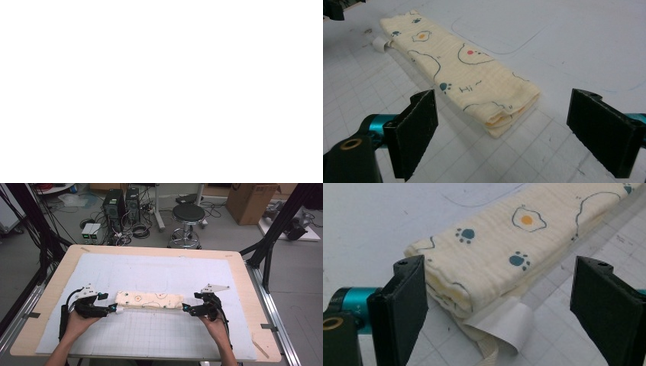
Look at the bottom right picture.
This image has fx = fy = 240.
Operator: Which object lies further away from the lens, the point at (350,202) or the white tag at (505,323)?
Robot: the point at (350,202)
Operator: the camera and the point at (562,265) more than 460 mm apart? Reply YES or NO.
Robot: NO
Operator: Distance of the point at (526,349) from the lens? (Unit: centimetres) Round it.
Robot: 16 cm
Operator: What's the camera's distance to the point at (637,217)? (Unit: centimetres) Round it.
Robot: 25 cm
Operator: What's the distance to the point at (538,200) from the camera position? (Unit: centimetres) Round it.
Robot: 21 cm
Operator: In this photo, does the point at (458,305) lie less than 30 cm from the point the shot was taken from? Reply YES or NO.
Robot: YES
